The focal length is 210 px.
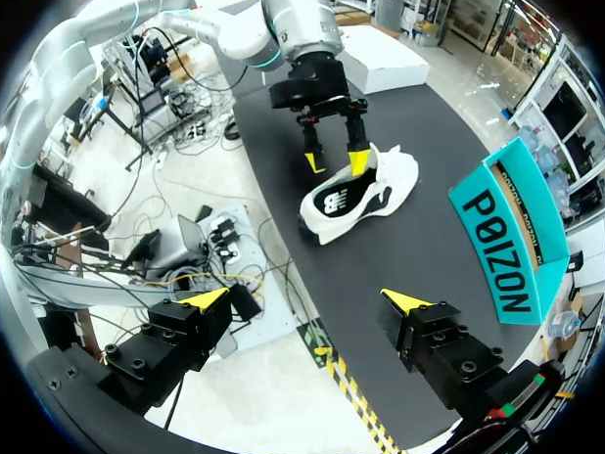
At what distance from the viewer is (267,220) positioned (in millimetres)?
1224

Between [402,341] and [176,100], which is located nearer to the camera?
[402,341]

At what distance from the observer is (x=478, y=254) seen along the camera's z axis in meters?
0.370

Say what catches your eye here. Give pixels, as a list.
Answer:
- shoe (358, 195)
- teal box (505, 244)

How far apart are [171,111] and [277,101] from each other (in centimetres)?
177.8

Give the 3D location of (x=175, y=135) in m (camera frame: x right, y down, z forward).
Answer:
(-1.197, -0.846, 1.545)

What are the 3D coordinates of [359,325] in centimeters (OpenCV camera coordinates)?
(11.4, 19.8, 37.2)

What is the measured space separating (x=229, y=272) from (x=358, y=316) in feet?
2.831

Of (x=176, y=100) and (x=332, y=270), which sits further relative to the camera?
(x=176, y=100)

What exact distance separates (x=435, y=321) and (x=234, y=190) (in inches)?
55.29

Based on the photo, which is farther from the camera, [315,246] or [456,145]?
[456,145]

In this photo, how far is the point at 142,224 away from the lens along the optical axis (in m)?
1.351

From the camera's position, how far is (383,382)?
329 millimetres

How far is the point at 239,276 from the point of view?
106.2 cm

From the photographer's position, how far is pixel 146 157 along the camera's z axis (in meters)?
1.542

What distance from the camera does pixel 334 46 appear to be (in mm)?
210

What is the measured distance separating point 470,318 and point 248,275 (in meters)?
1.001

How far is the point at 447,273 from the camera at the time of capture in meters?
0.375
